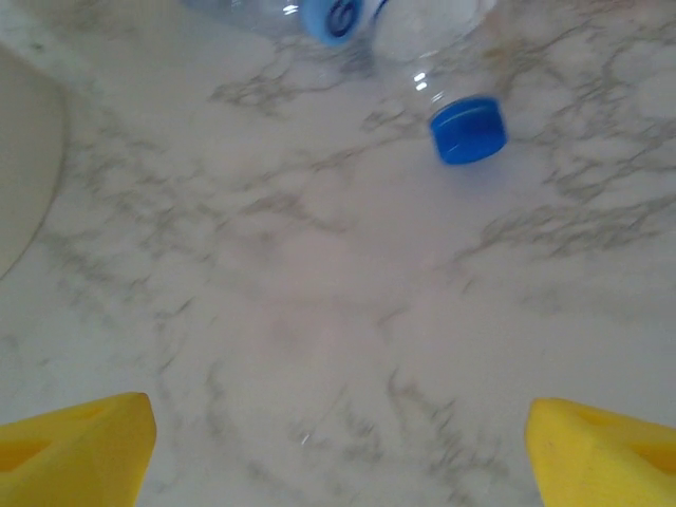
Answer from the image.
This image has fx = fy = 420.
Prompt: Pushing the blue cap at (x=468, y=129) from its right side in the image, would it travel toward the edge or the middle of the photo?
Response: The middle.

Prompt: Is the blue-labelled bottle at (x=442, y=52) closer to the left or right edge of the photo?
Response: Right.

